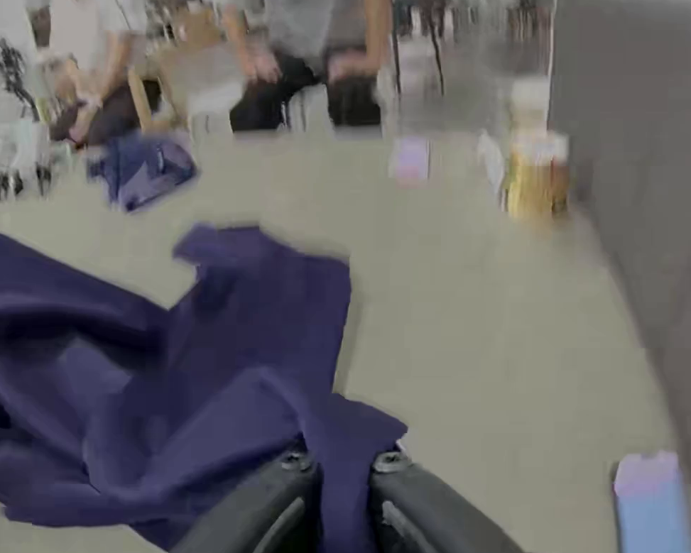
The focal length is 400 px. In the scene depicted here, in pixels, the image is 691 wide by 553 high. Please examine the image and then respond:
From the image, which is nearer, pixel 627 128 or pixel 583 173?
pixel 627 128

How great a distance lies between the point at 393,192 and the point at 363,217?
0.318ft

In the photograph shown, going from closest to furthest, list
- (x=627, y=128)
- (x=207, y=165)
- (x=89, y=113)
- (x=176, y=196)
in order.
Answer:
(x=627, y=128), (x=176, y=196), (x=207, y=165), (x=89, y=113)

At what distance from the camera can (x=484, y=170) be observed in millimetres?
756

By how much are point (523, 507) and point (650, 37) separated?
0.54 m

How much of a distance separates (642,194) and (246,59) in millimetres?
1247

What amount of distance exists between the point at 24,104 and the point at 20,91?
0.15 metres

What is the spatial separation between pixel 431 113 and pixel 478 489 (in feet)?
8.93

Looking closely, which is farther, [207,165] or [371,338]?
[207,165]

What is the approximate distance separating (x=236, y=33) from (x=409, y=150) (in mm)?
807

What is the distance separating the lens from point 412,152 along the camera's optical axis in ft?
2.79

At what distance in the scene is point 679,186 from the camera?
327 millimetres

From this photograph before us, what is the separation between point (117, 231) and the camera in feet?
2.31

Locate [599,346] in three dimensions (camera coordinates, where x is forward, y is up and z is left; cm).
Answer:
(42.7, -8.8, -30.9)

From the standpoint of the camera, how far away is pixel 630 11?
1.224 ft

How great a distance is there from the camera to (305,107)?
1367mm

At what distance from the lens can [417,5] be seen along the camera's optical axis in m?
2.36

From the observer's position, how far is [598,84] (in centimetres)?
51.2

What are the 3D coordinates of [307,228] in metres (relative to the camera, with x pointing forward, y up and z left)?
(0.654, 0.078, 0.061)

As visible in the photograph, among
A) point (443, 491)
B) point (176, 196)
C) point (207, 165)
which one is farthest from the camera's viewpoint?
point (207, 165)

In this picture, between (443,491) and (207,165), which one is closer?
(443,491)

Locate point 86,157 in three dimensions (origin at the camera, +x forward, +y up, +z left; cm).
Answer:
(108.4, 37.1, 82.9)

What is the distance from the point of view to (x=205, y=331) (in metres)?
0.47
